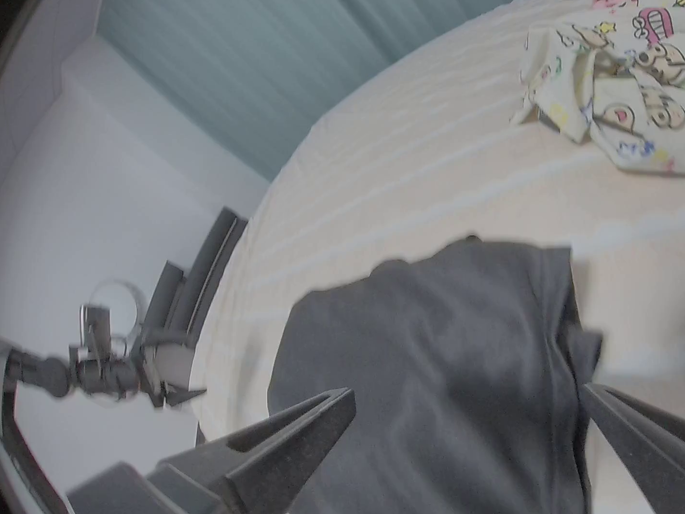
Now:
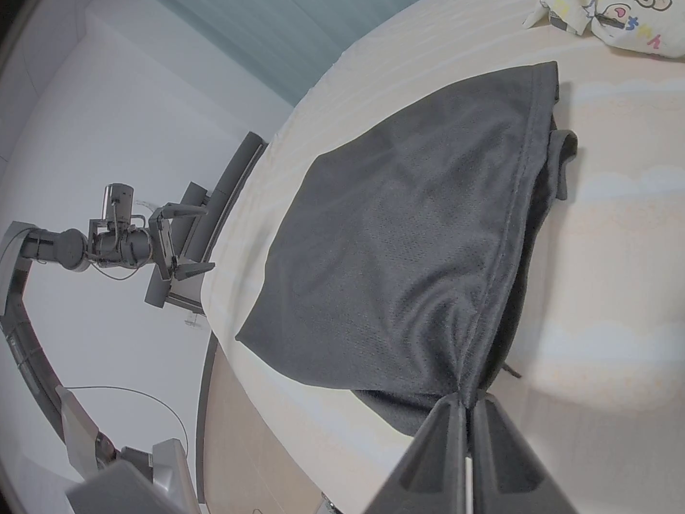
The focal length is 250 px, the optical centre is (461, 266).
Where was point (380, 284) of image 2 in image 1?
[426, 474]
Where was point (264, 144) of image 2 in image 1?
[239, 220]
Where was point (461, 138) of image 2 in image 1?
[483, 308]
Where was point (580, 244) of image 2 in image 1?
hidden
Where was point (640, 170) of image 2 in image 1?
[669, 339]
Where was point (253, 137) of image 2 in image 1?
[228, 213]
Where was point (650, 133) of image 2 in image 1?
[675, 291]
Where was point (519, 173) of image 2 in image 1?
[559, 369]
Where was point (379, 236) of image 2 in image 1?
[410, 418]
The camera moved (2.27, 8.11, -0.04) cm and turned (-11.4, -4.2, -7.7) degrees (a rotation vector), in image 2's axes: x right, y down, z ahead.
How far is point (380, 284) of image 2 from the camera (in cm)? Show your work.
In image 1: (426, 474)
Lens distortion: too large to triangulate
Depth ≈ 14.3 cm
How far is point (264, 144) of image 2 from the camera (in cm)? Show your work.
In image 1: (239, 220)
Lens distortion: too large to triangulate
Depth ≈ 172.0 cm
